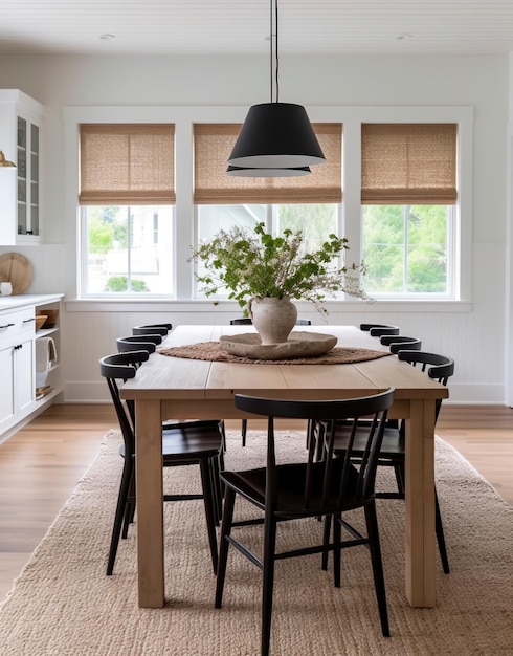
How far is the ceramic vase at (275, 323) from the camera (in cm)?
388.7
